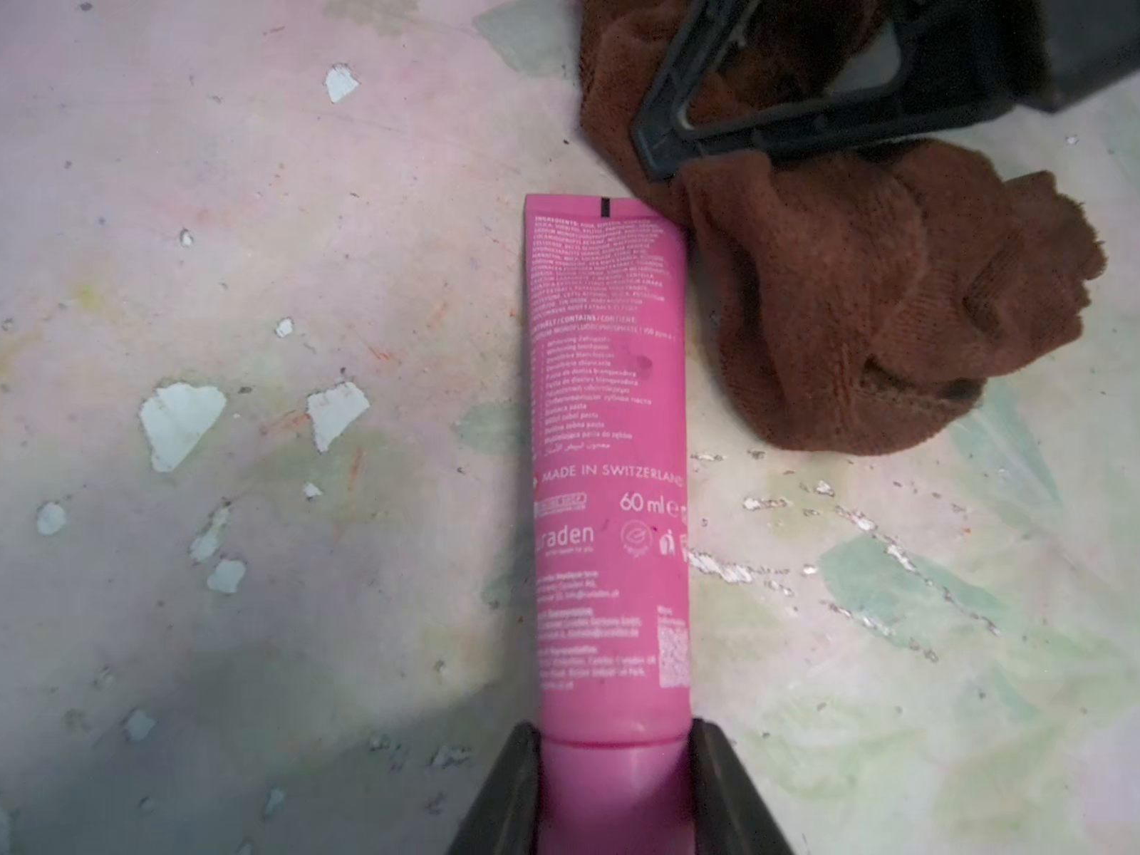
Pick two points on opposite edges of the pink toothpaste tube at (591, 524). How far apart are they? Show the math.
Actual size: about 3.1 cm
Endpoints: (535, 525), (686, 523)
Size in pixels = sqrt((686 - 535)^2 + (525 - 523)^2) = 151 px
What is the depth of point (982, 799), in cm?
11.0
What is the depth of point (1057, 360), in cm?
13.8
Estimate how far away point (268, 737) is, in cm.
9.9
